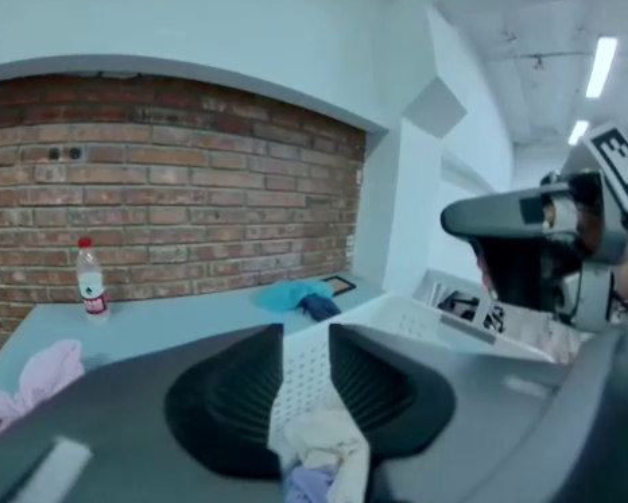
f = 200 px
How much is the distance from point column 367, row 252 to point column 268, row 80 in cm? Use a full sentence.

The direct distance between point column 367, row 252 and point column 268, row 80 works out to 78.4 centimeters.

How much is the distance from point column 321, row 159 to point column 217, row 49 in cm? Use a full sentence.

The direct distance between point column 321, row 159 and point column 217, row 49 works out to 52.0 centimeters.

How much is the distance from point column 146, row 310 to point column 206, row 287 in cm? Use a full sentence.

The direct distance between point column 146, row 310 and point column 206, row 287 works out to 20.3 centimeters.

